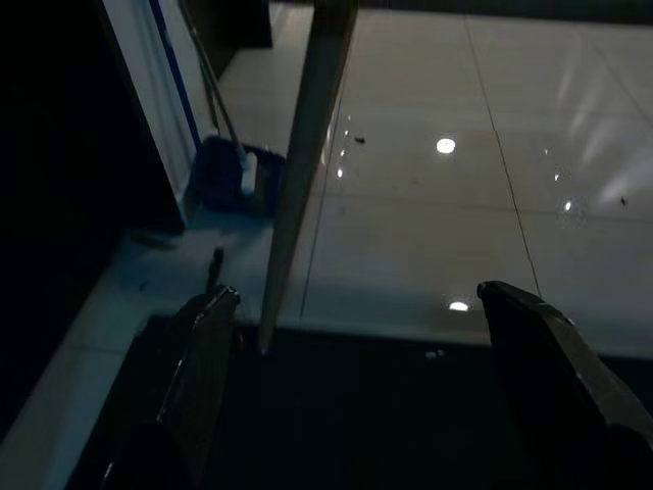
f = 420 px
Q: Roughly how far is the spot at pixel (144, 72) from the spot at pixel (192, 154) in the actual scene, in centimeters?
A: Just about 29.4 centimeters.
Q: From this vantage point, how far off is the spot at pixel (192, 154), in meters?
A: 1.171 meters or so.
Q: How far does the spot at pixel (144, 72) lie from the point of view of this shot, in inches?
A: It's 35.6 inches away.
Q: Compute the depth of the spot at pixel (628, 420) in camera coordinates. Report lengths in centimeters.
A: Roughly 6.5 centimeters from the viewpoint.
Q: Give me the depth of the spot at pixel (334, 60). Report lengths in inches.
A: 19.9 inches from the camera.
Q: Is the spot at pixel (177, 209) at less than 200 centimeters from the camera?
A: yes
